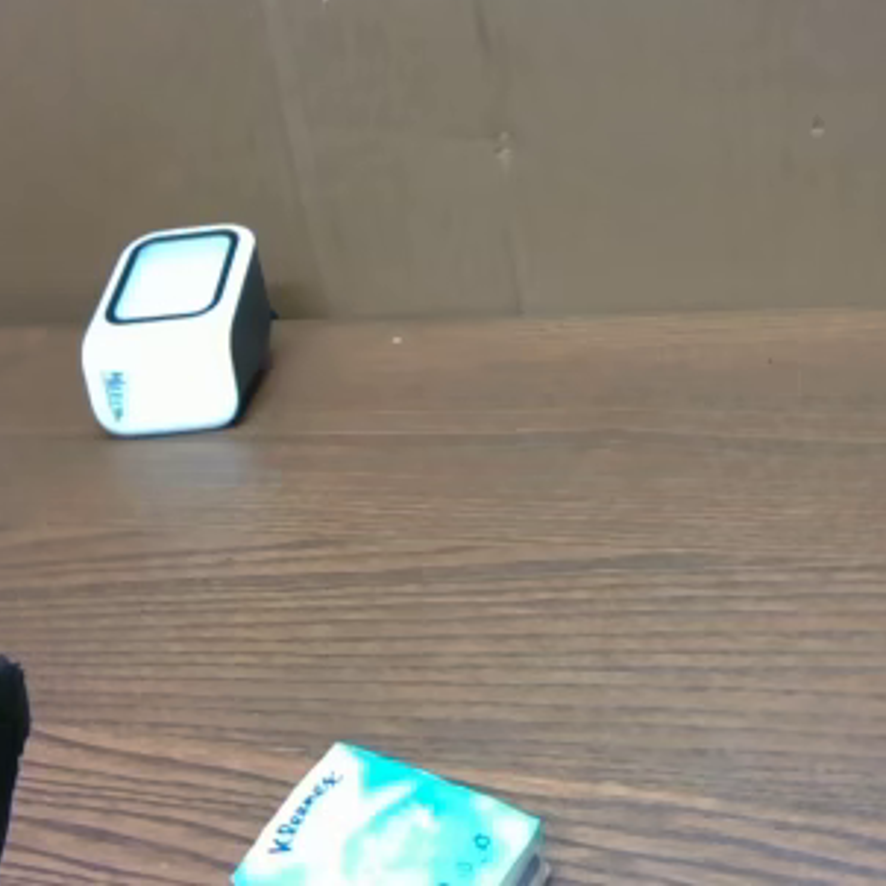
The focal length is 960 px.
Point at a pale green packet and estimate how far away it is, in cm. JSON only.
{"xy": [382, 825], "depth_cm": 26.5}
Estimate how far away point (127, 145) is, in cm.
68.2
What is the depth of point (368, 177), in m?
0.644
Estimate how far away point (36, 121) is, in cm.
69.3
